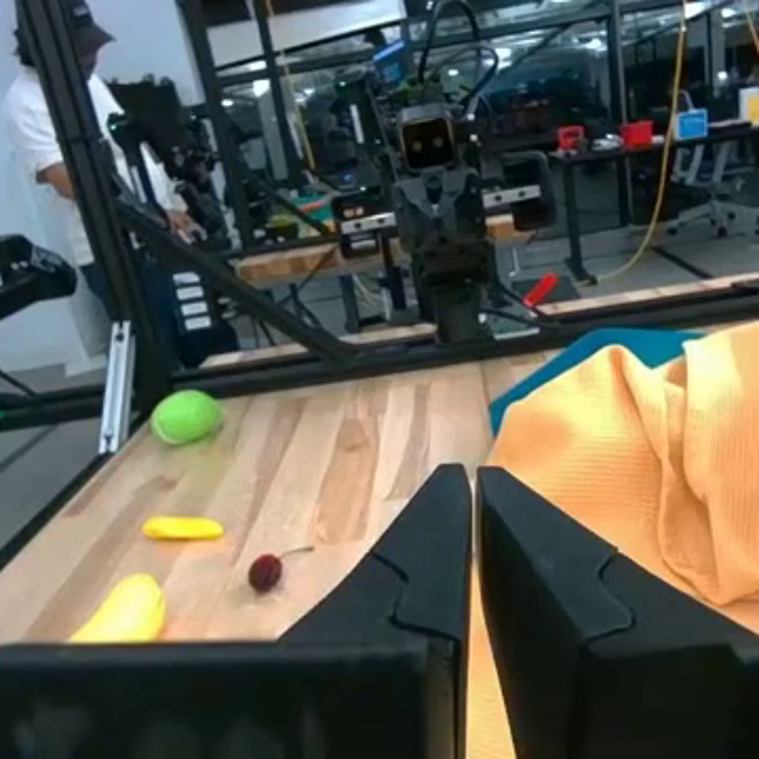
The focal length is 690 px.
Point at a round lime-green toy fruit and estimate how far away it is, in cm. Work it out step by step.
Pixel: (188, 414)
Endpoints: (154, 432), (216, 401)
Size in pixels = √((216 - 154)² + (432 - 401)²) = 69 px
Physical size ≈ 6.5 cm
Depth = focal length × physical size / size in pixels = 690 × 6.5 / 69 = 65.0 cm
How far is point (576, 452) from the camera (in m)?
0.387
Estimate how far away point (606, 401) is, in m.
0.407
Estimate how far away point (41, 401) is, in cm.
81.8
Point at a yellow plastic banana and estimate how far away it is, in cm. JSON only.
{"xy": [127, 618], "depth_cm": 38.2}
